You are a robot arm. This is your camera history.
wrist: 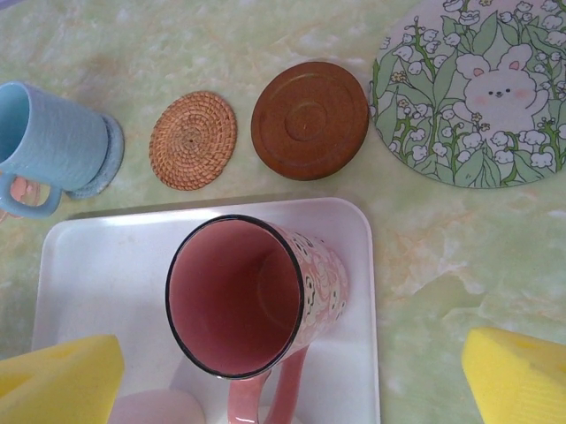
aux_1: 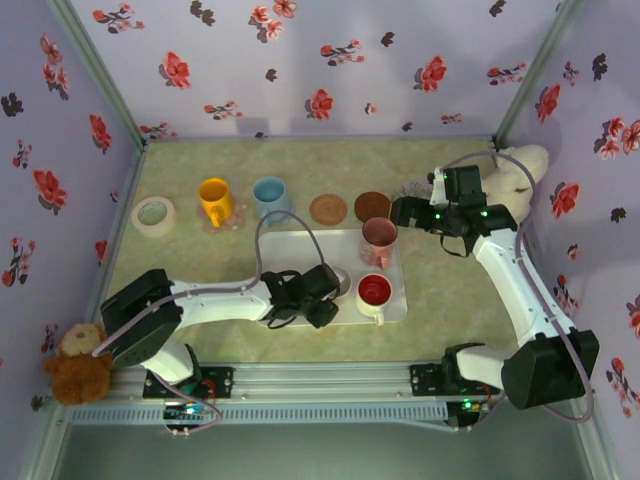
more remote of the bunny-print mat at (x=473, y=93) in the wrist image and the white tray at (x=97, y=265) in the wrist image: The white tray
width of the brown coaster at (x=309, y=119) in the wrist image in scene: 0.109 m
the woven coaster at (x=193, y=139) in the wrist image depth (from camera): 0.359 m
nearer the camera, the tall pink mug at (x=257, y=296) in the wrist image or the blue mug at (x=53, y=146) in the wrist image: The tall pink mug
